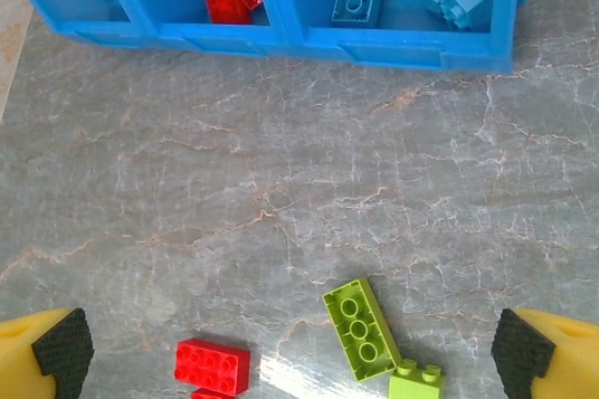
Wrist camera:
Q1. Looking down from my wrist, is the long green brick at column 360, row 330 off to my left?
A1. no

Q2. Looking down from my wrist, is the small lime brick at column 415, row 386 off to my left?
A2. no

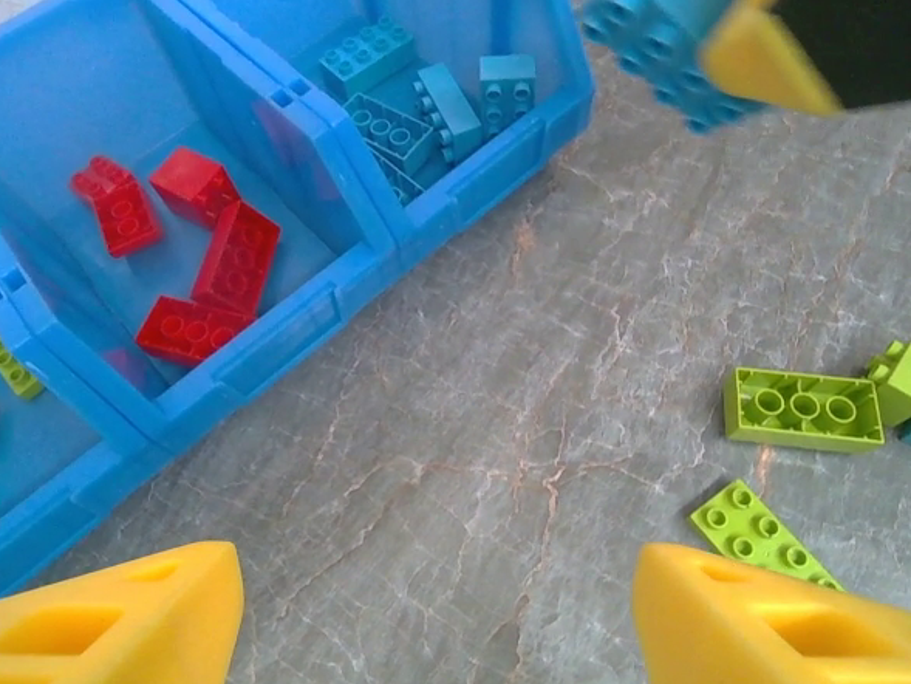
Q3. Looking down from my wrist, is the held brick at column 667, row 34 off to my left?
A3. no

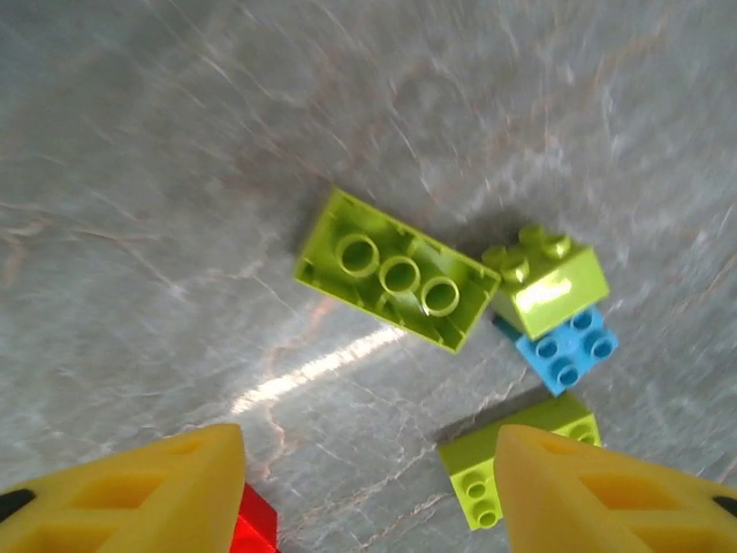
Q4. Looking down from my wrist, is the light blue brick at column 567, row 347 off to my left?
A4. no

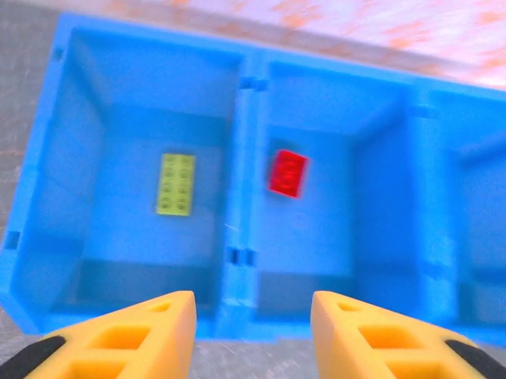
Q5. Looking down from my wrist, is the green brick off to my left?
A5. yes

